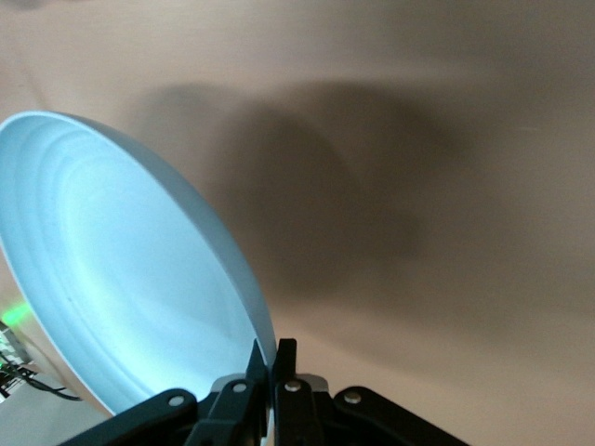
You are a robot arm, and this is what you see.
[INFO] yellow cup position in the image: Not found.
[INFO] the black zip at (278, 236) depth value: No black zip in this image.
[INFO] light blue plate pixel: (122, 278)
